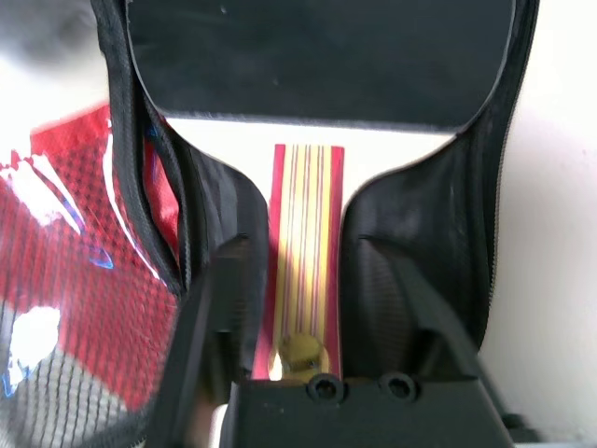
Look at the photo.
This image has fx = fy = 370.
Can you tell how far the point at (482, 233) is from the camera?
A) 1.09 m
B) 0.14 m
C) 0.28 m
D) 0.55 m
B)

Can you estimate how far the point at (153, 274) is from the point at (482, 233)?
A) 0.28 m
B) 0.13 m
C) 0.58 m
B)

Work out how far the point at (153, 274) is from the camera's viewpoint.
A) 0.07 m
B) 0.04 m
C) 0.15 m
C)

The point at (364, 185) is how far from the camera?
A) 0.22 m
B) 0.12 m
B)

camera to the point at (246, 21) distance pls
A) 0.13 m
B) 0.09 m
A)

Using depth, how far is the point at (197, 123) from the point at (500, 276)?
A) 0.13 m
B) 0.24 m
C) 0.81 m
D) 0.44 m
A)

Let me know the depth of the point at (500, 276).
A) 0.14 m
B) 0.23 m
A)

